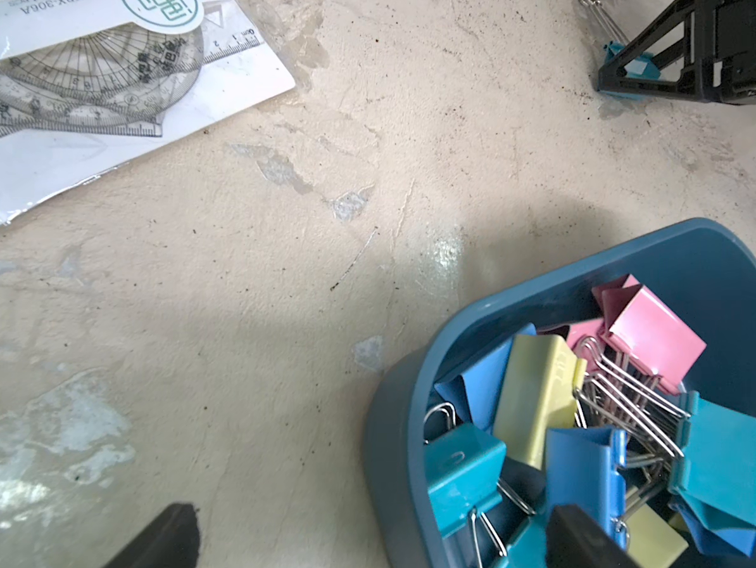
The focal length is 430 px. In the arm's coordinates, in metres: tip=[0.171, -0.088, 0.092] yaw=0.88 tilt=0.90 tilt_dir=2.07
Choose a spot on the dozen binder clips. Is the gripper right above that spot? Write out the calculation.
Dozen binder clips: pixel (651, 330)
Where the gripper would land: (297, 495)
Gap right in the picture ≈ 0.166 m
Gap up in the picture ≈ 0.068 m
Picture right, in the arm's axes = (cos(yaw), sin(yaw)) = (cos(0.88), sin(0.88)) = (0.637, 0.771)
Picture up, in the arm's axes = (-sin(yaw), cos(yaw)) = (-0.771, 0.637)
Move = gap right · picture right + gap up · picture up = 0.166 · (0.637, 0.771) + 0.068 · (-0.771, 0.637) = (0.053, 0.171) m
New position = tip + move = (0.171, -0.088) + (0.053, 0.171) = (0.224, 0.083) m
Length of the move = √(0.053² + 0.171²) = 0.179 m
Lined up (within 0.02 m)? 0.179 ≥ 0.02, so no
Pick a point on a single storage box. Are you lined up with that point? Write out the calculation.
Single storage box: pixel (733, 308)
Where the gripper would land: (297, 495)
Gap right in the picture ≈ 0.222 m
Gap up in the picture ≈ 0.083 m
Picture right, in the arm's axes = (cos(yaw), sin(yaw)) = (cos(0.88), sin(0.88)) = (0.637, 0.771)
Picture up, in the arm's axes = (-sin(yaw), cos(yaw)) = (-0.771, 0.637)
Move = gap right · picture right + gap up · picture up = 0.222 · (0.637, 0.771) + 0.083 · (-0.771, 0.637) = (0.077, 0.224) m
New position = tip + move = (0.171, -0.088) + (0.077, 0.224) = (0.248, 0.136) m
Length of the move = √(0.077² + 0.224²) = 0.237 m
Lined up (within 0.02 m)? 0.237 ≥ 0.02, so no
